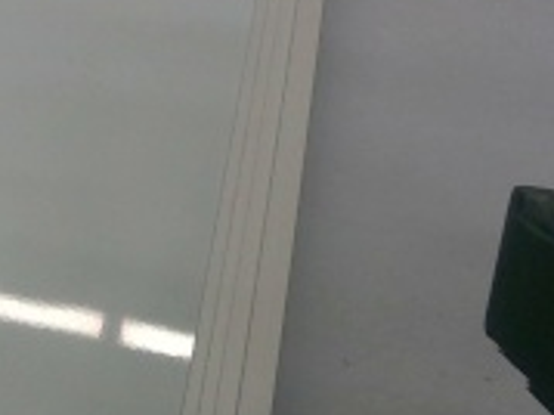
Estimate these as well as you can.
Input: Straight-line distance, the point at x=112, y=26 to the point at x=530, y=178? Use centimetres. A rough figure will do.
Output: 11
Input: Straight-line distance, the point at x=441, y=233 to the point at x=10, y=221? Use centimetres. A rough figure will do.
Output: 10
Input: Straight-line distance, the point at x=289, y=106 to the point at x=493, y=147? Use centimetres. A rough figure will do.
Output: 5
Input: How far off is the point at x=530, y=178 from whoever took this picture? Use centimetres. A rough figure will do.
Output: 16
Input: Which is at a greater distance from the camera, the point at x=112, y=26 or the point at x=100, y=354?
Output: point at x=112, y=26
